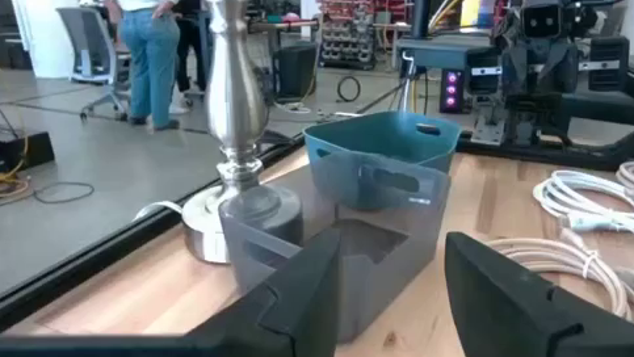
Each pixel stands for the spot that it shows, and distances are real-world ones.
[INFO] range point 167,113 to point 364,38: 212 centimeters
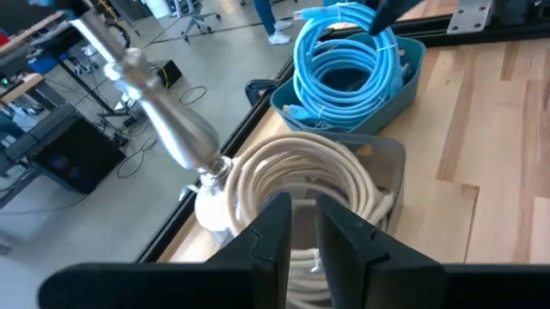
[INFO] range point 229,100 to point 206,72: 86 centimeters
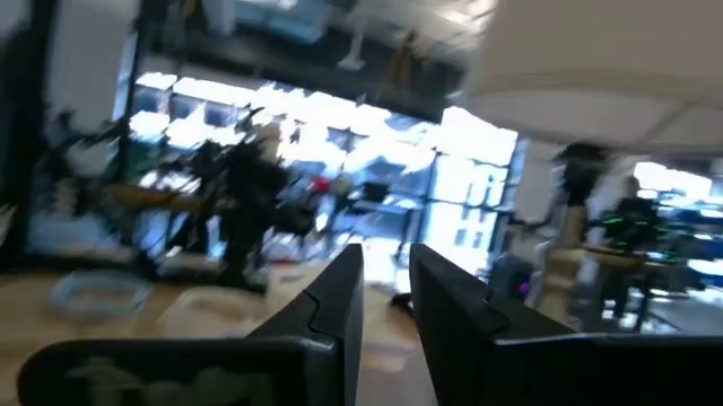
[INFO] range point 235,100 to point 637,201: 436 centimeters
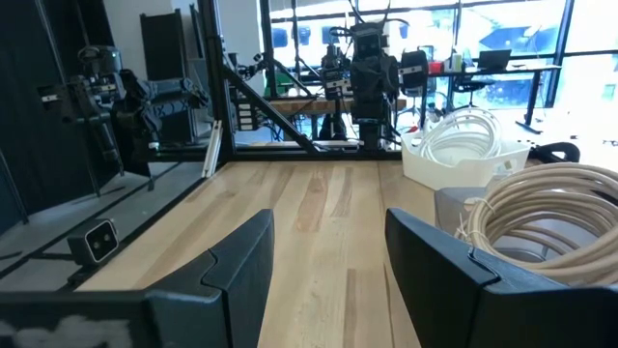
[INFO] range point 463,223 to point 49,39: 312 centimeters
